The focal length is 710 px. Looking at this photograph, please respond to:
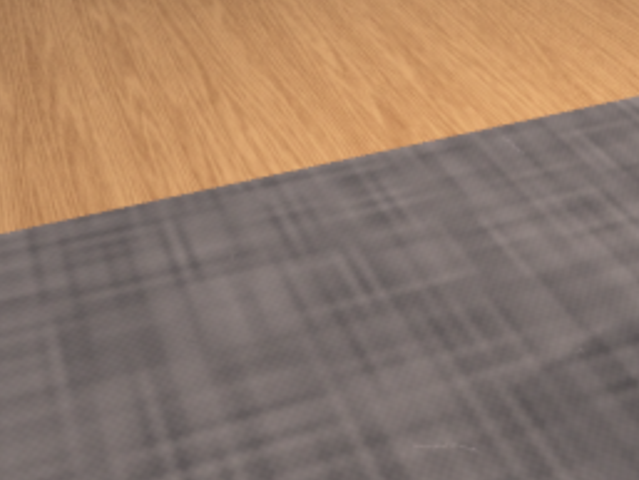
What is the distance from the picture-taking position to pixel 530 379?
0.170 meters

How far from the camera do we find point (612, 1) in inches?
86.12

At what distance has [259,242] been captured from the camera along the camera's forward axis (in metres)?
0.202

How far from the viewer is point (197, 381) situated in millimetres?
164

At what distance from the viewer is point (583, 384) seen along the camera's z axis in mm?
169

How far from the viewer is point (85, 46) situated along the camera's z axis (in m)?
1.904

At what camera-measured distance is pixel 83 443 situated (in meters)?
0.149

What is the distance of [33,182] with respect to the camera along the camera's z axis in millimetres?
1470
